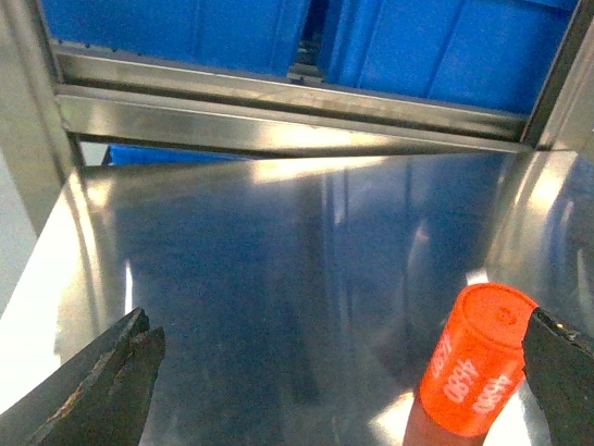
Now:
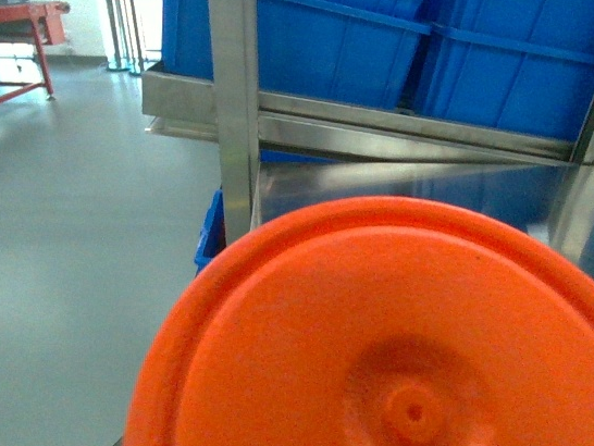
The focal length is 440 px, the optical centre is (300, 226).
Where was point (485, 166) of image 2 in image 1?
[413, 159]
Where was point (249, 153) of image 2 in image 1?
[55, 154]
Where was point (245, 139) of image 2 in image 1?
[40, 133]
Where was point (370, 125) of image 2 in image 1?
[248, 101]
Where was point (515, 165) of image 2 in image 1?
[452, 154]
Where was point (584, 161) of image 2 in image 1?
[539, 144]
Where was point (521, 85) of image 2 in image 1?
[461, 37]
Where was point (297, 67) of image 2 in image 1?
[134, 9]
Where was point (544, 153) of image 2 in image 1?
[488, 133]
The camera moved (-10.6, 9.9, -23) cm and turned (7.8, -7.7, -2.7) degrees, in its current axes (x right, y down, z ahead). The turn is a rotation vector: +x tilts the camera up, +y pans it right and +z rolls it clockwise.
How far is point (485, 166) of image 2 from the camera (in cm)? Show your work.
Match in image 1: (413, 159)
Lens distortion: small
With the camera's turn undone = (413, 159) rotated by (-7.8, 7.7, 2.7) degrees = (479, 225)
Parallax in y = 225 - 166 = 59 px
Pixels from centre = 225 - 226 = -1 px
Depth = (focal length × move down - pixels from centre × move ahead) / parallax = (440 × 9.9 - (-1) × (-23)) / 59 = (4356 - 23) / 59 = 4333 / 59 = 73.4 cm
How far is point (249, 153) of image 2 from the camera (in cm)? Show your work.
Match in image 1: (55, 154)
Lens distortion: small
With the camera's turn undone = (55, 154) rotated by (-7.8, 7.7, 2.7) degrees = (132, 208)
Parallax in x = 132 - 249 = -117 px
Pixels from centre = 132 - 300 = -168 px
Depth = (focal length × move right - pixels from centre × move ahead) / parallax = (440 × (-10.6) - (-168) × (-23)) / (-117) = (-4664 - 3864) / (-117) = -8528 / (-117) = 72.9 cm
